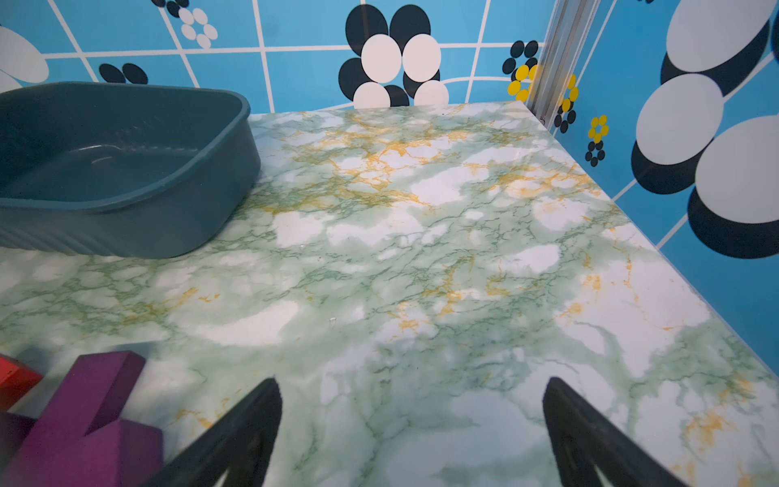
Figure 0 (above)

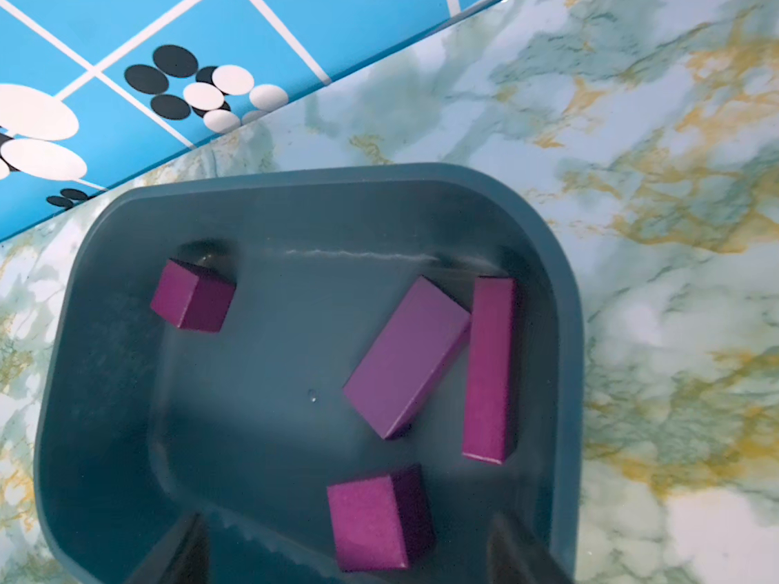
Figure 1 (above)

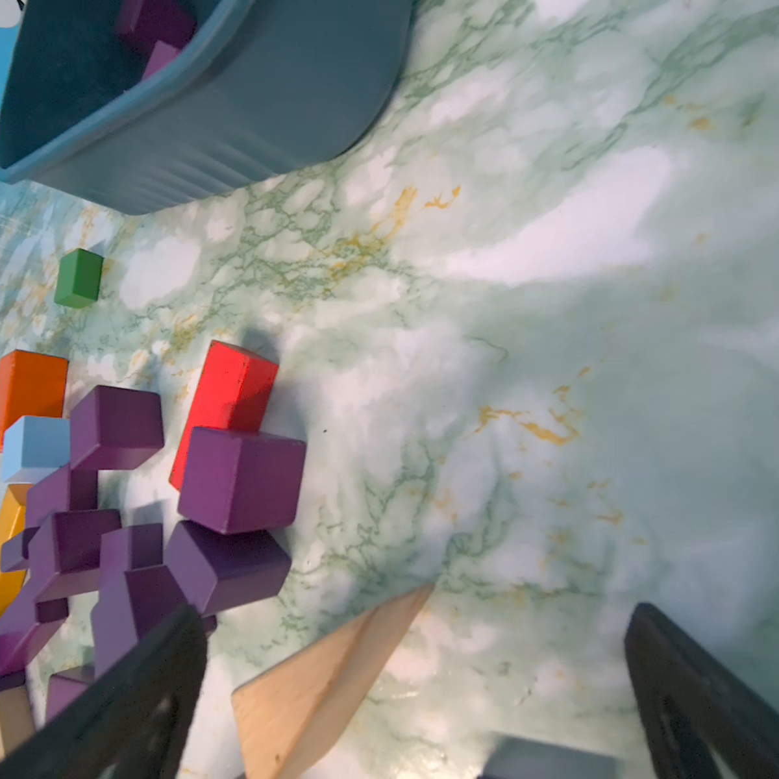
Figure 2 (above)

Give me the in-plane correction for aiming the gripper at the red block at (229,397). Move 6.9 cm left and 0.7 cm up to align with the red block at (229,397).
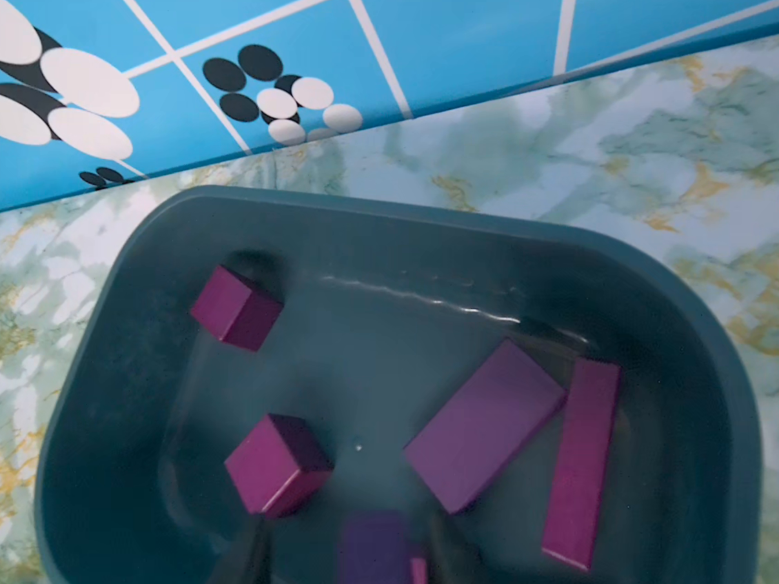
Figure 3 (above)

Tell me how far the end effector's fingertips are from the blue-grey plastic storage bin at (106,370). 16.8 cm, roughly.
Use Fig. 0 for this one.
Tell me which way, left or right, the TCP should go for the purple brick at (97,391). Should be left.
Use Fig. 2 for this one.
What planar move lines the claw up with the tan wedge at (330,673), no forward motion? Move 1.8 cm left and 1.9 cm down to align with the tan wedge at (330,673).
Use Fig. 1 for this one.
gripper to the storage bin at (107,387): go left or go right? Confirmed: left.
